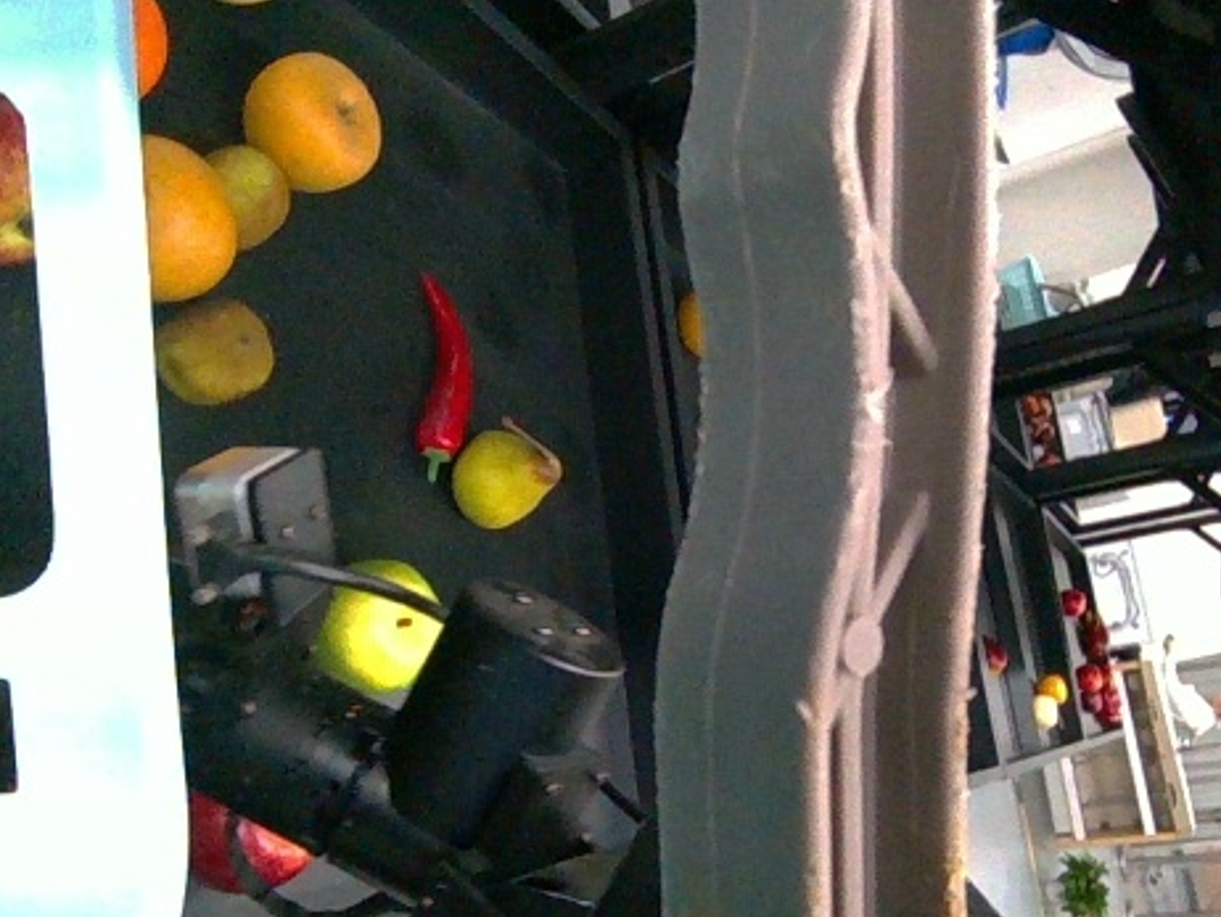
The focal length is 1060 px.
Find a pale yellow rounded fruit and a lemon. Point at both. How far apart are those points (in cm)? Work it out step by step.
Pale yellow rounded fruit: at (215, 358), depth ≈ 56.1 cm
Lemon: at (373, 643), depth ≈ 59.1 cm
Gap across the image ≈ 17.3 cm
Depth gap = 59.1 − 56.1 = 3.0 cm
Total distance = √(gap across the image² + depth gap²) = √(17.3² + 3.0²) = 17.6 cm
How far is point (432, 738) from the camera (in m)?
0.33
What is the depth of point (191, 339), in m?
0.56
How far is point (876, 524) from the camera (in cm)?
6.6
